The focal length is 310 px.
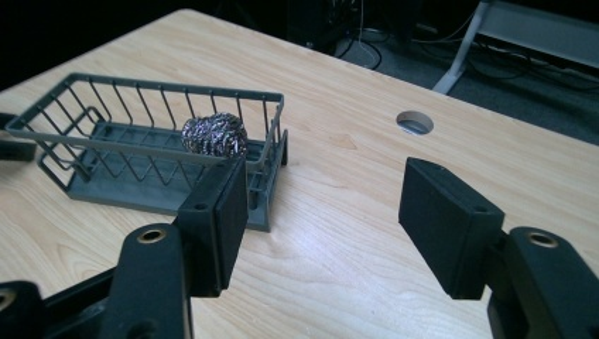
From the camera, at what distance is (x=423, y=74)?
161.5 centimetres

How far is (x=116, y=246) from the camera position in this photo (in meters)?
0.301

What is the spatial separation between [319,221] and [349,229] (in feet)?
0.103

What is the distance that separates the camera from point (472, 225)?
71 mm

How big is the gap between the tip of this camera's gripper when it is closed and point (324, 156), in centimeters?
26.8

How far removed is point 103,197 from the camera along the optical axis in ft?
1.063

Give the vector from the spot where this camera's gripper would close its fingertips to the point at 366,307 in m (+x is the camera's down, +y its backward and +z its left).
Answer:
(0.113, -0.152, -0.050)

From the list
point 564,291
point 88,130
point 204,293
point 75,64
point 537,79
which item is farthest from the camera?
point 537,79

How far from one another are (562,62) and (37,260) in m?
2.229

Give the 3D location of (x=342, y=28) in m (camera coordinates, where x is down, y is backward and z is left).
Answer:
(-0.809, -1.765, -0.251)

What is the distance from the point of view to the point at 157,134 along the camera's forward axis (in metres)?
0.348

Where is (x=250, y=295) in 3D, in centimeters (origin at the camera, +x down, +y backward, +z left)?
(11.2, -27.0, 4.3)

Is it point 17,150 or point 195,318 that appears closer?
point 195,318

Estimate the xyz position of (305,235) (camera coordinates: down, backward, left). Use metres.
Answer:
(0.066, -0.308, -0.007)

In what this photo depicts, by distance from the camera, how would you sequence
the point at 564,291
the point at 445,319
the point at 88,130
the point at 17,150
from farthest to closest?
the point at 88,130
the point at 17,150
the point at 445,319
the point at 564,291

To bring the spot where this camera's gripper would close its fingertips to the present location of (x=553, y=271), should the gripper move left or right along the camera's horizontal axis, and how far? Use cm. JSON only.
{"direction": "right", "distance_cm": 3.9}

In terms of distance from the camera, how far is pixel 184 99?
45.3cm

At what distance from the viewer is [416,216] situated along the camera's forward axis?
0.312 ft

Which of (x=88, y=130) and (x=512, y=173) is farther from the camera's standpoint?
(x=88, y=130)

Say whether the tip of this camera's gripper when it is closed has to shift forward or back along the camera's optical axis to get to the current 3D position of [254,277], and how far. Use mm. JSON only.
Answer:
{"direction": "forward", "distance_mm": 169}

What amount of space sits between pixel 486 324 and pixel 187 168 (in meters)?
0.317

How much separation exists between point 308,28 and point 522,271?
5.585 feet

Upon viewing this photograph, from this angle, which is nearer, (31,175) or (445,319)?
(445,319)

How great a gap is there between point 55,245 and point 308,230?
25.2cm

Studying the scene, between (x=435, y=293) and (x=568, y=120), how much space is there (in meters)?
1.604

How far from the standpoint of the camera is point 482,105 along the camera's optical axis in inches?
57.08

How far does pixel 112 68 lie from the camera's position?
0.509 m
